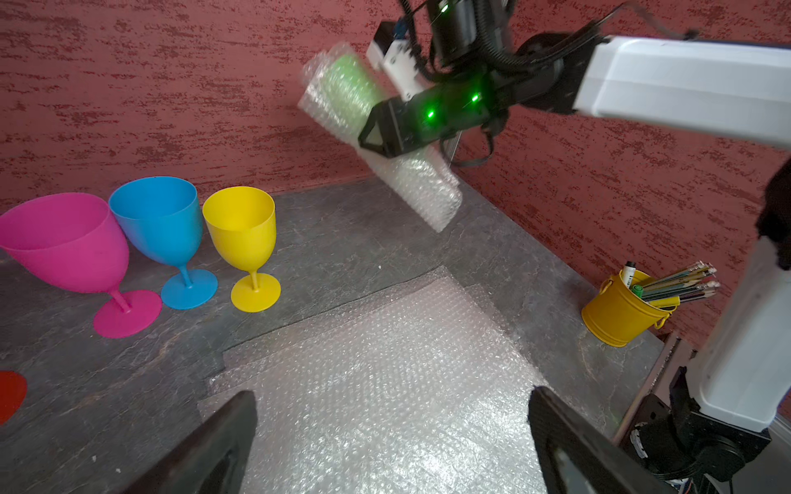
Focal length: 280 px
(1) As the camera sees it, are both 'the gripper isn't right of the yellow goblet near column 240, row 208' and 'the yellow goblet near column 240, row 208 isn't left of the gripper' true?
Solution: no
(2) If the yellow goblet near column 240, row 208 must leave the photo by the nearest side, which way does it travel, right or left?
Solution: left
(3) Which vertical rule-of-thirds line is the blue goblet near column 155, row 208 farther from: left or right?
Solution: right
